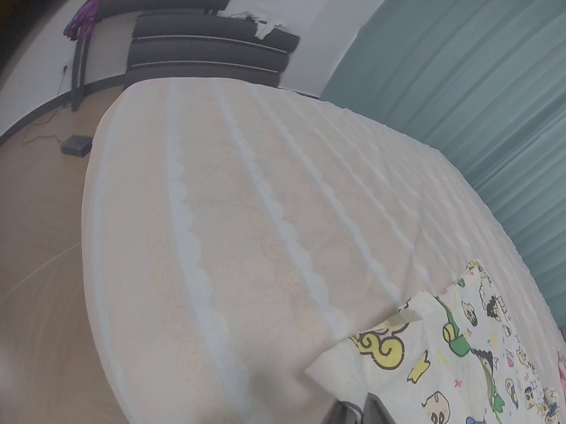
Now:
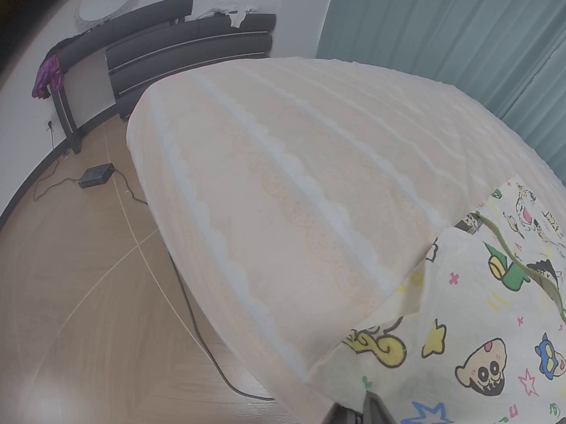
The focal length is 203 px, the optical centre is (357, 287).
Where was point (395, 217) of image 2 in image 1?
[286, 333]
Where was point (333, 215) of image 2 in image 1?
[210, 326]
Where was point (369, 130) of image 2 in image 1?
[308, 203]
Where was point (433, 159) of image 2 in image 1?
[373, 246]
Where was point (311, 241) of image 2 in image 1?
[179, 356]
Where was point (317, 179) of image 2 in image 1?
[210, 272]
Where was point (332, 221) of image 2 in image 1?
[207, 334]
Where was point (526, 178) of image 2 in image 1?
[483, 260]
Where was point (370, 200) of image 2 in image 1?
[262, 308]
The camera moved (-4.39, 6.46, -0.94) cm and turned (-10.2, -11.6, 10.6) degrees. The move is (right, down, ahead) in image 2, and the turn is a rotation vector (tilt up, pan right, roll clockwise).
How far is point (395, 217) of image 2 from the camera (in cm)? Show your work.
Same point in image 1: (286, 333)
Lens distortion: small
Without the rotation = (286, 333) rotated by (10.2, 11.6, -10.6) degrees = (336, 303)
Disparity in y = 303 - 217 = 86 px
Pixels from centre = 303 - 287 = 16 px
Depth = (focal length * move down - pixels from centre * move ahead) / disparity = (203 * 6.46 - 16 * (-0.94)) / 86 = (1311.38 - (-15.04)) / 86 = 1326.42 / 86 = 15.4 cm
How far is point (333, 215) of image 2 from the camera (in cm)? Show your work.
Same point in image 1: (210, 326)
Lens distortion: too large to triangulate
Estimated depth ~ 13.1 cm
